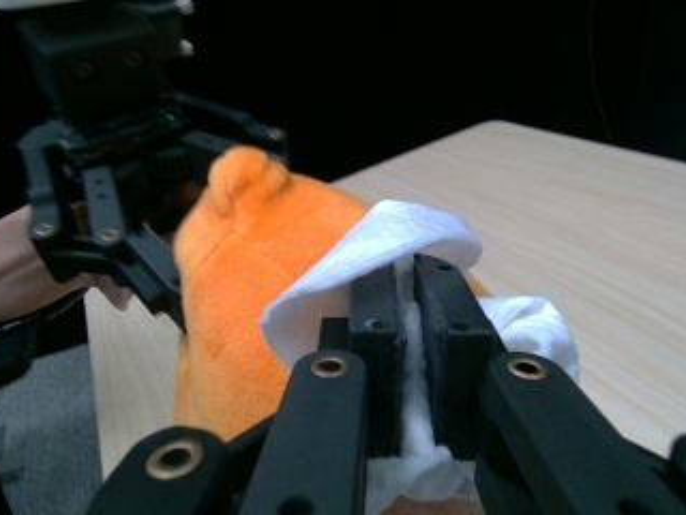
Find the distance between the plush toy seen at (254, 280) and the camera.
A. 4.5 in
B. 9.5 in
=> A
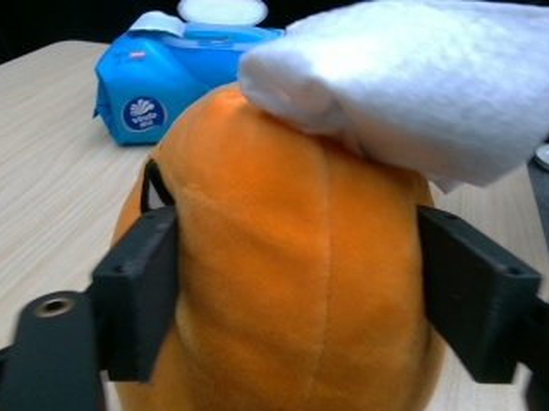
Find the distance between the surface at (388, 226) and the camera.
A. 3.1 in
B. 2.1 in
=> A
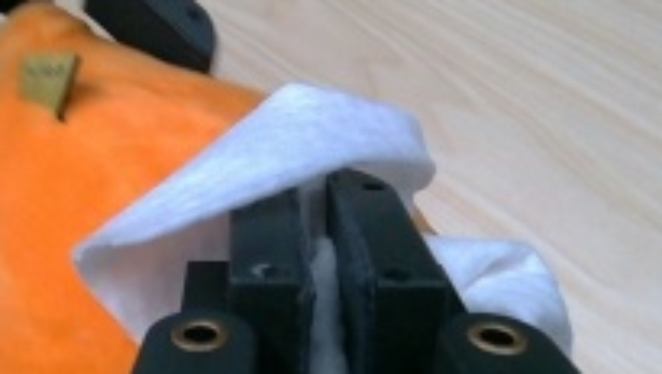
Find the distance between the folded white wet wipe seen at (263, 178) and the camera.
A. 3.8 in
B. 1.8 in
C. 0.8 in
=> A
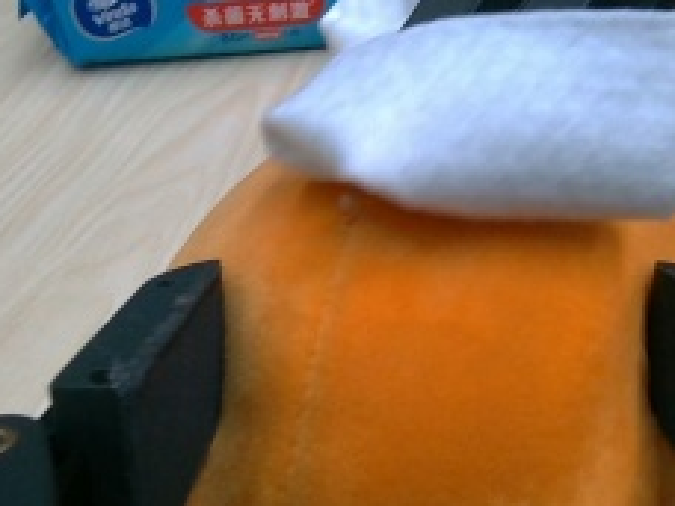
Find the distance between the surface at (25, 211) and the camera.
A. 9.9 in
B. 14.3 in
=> A
